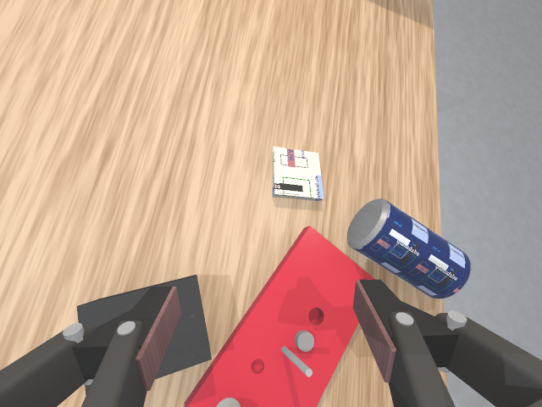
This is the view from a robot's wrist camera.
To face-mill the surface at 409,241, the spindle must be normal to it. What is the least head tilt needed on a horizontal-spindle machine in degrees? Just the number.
77
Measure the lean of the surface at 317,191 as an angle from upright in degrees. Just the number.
79
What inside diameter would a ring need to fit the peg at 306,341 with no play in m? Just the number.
0.02
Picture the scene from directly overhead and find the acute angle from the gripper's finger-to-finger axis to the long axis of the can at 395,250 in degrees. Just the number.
31
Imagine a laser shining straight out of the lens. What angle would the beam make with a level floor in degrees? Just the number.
69
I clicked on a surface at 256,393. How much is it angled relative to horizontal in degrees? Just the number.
0
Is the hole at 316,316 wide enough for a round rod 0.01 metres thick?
yes
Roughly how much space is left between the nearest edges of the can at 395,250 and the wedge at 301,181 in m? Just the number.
0.05
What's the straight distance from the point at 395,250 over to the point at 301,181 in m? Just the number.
0.13
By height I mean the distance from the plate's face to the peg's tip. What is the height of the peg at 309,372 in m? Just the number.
0.06
